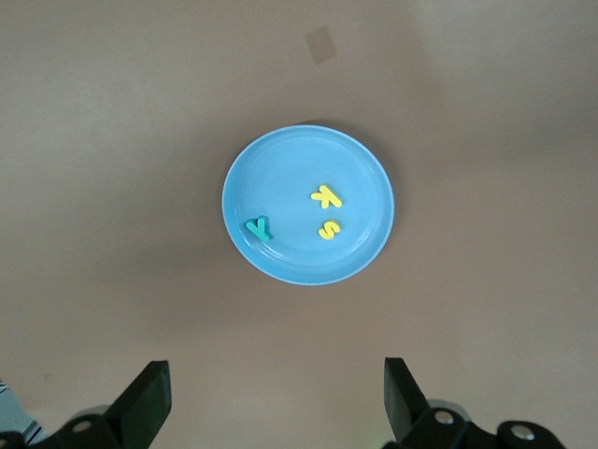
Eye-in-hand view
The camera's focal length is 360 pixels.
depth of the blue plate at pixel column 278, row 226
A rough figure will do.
18 inches.
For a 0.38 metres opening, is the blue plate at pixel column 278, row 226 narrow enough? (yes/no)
Yes.
